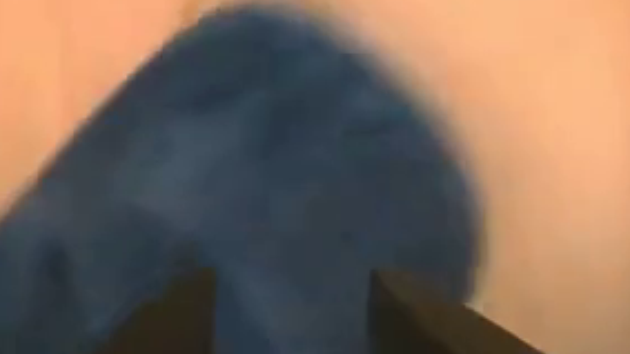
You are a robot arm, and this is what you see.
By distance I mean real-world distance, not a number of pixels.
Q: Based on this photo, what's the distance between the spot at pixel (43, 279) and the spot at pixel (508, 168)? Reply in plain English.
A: Best guess: 14.7 cm.
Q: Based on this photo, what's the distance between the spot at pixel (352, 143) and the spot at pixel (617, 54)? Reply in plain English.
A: Best guess: 8.9 cm.
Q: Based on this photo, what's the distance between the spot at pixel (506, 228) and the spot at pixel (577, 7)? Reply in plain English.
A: Best guess: 7.3 cm.
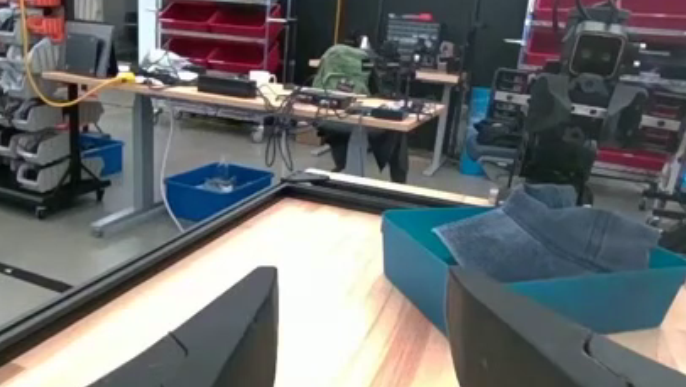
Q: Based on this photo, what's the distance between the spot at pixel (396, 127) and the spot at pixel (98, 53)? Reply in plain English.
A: Best guess: 159.1 cm.
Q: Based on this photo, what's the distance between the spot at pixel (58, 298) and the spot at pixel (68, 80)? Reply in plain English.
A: Best guess: 250.3 cm.
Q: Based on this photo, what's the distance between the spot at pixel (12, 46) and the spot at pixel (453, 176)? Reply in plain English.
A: Best guess: 305.9 cm.
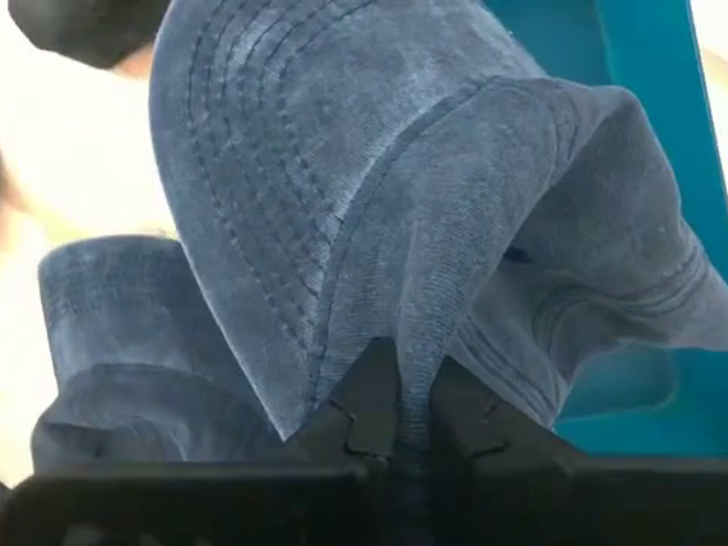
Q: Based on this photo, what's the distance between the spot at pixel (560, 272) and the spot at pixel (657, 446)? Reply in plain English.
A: Best guess: 16.9 cm.
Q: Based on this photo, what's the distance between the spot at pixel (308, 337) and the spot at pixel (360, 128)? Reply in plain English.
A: Best guess: 5.4 cm.
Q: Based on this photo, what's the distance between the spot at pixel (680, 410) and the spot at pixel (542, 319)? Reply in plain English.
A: Best guess: 16.2 cm.
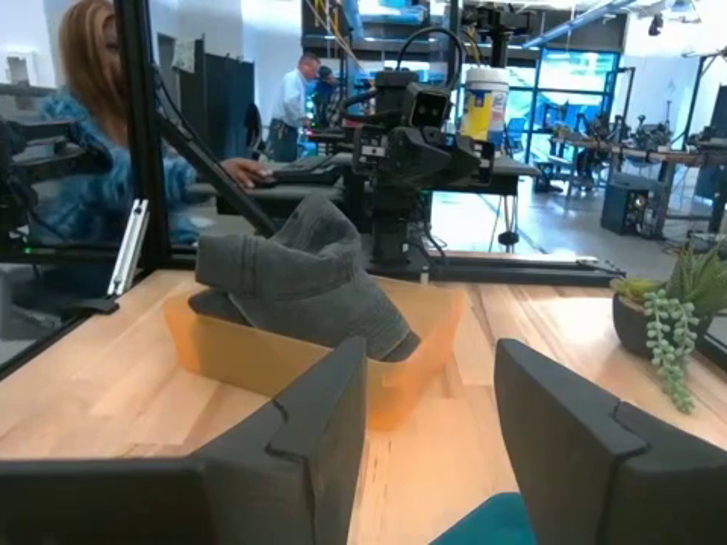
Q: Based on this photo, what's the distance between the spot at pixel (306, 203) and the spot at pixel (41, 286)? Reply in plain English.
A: Best guess: 51.8 cm.
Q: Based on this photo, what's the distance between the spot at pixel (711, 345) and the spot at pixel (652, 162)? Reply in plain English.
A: Best guess: 400.4 cm.
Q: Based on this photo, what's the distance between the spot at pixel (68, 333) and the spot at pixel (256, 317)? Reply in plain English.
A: Best guess: 27.1 cm.
